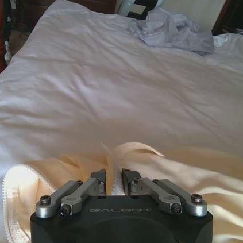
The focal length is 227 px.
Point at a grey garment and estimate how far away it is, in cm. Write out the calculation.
Pixel: (172, 31)
Endpoints: (132, 24), (211, 34)
Apparent size = sqrt((211 - 132)^2 + (34 - 24)^2) = 80 px
Actual size: about 40.0 cm
Depth = focal length * actual size / apparent size = 227 * 40.0 / 80 = 113.5 cm
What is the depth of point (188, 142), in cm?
49.4
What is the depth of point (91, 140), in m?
0.420
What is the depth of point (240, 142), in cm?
54.5
